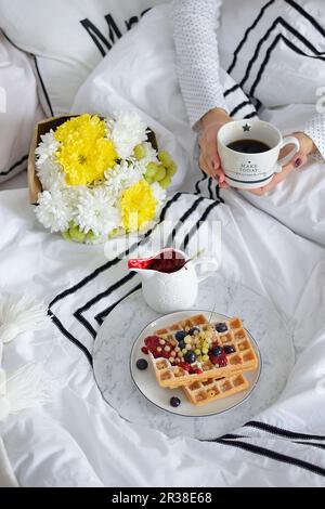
(1) Which has the larger distance to the camera, the flower box near [36, 142] or the white ceramic plate near [167, 394]?
Solution: The flower box, by depth.
(2) Checking: how far is the white jug near [172, 282] from my camera right now (feet)? Roughly is fine.
Solution: Maybe 5 ft.
(3) Could you tell me whether the waffle near [206, 366] would fit into a gap 0.5 ft wide? Write 1 for yes and 0 for no.
Solution: 1
(4) Does the white ceramic plate near [167, 394] measure less than 1.5 ft from side to side? Write 1 for yes and 0 for no.
Solution: 1
